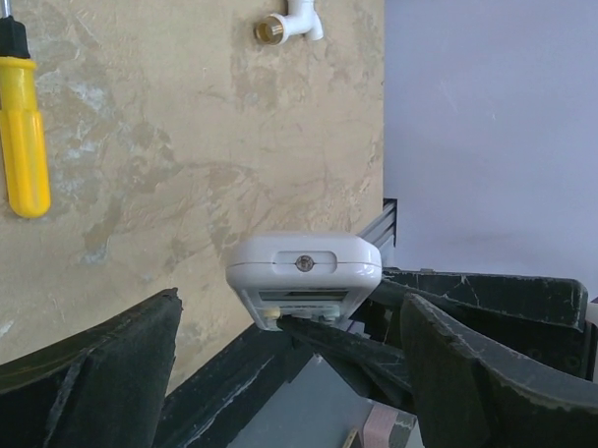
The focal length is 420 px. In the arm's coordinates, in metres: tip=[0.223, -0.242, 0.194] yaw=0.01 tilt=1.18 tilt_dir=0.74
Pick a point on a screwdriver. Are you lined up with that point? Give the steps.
Screwdriver: pixel (21, 125)
Where the gripper would land if lowered straight down: (13, 243)
Offset right in the image ≈ 0.002 m
Offset up in the image ≈ 0.063 m
Image right, in the arm's axes = (cos(yaw), sin(yaw)) = (cos(0.01), sin(0.01)) = (1.000, 0.010)
Image up, in the arm's axes = (-sin(yaw), cos(yaw)) = (-0.010, 1.000)
Move = offset right * image right + offset up * image up = 0.002 * (1.000, 0.010) + 0.063 * (-0.010, 1.000) = (0.001, 0.063) m
Target = tip + move = (0.223, -0.242) + (0.001, 0.063) = (0.224, -0.179) m
Distance to move = sqrt(0.001^2 + 0.063^2) = 0.063 m
Lined up (within 0.02 m)? 0.063 >= 0.02, so no
